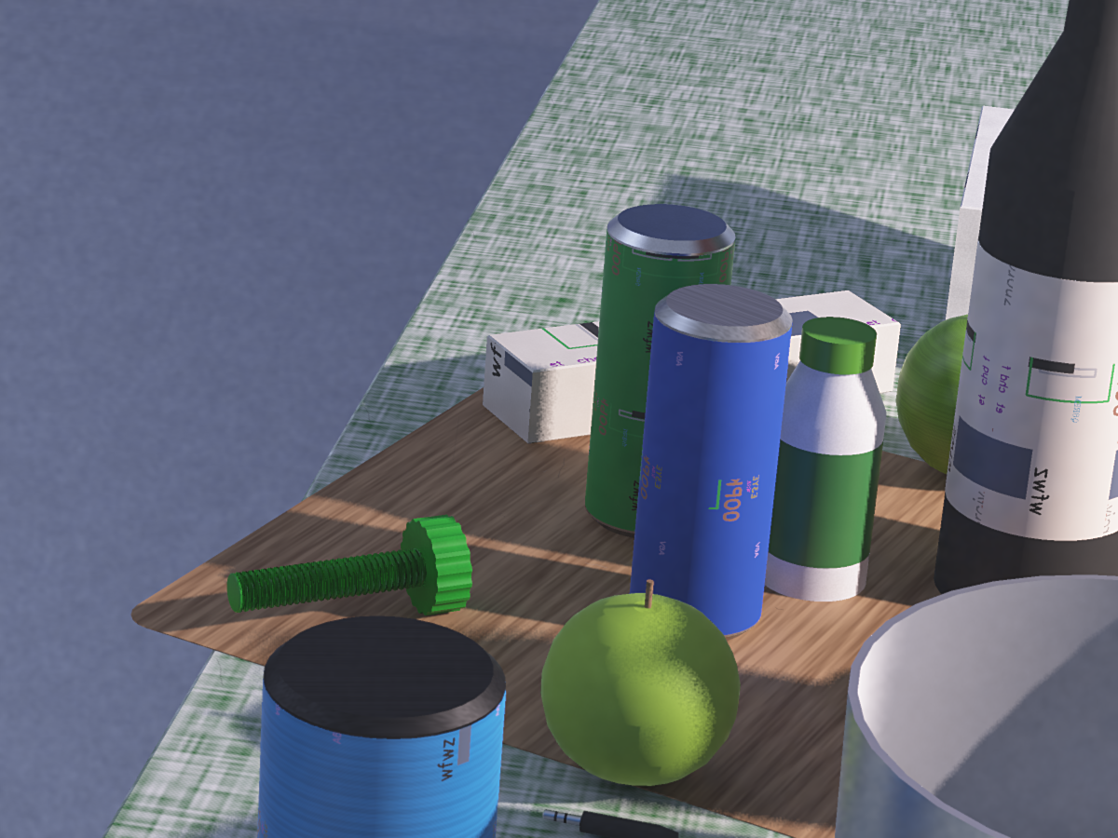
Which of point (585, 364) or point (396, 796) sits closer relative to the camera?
point (396, 796)

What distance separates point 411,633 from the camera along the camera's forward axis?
0.940m

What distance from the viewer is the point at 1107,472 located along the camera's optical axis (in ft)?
3.934

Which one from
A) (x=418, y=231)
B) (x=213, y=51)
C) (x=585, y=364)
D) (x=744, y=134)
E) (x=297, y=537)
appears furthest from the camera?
(x=213, y=51)

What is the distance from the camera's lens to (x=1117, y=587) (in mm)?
1000

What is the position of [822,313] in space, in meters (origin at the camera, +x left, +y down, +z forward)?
(-0.125, -0.050, 1.435)

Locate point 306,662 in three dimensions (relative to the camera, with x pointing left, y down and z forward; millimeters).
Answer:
(77, 74, 918)

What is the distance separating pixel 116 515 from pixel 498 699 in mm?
1914

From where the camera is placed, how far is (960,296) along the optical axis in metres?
1.449

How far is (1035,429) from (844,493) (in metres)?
0.081

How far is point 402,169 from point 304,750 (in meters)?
2.898

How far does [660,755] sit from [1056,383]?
24.2 cm

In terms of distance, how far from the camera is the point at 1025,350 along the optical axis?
1.179 metres

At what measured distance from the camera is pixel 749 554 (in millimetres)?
1176

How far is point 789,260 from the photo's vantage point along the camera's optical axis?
63.33 inches

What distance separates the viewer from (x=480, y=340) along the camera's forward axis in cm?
147.1

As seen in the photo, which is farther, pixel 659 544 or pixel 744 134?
pixel 744 134
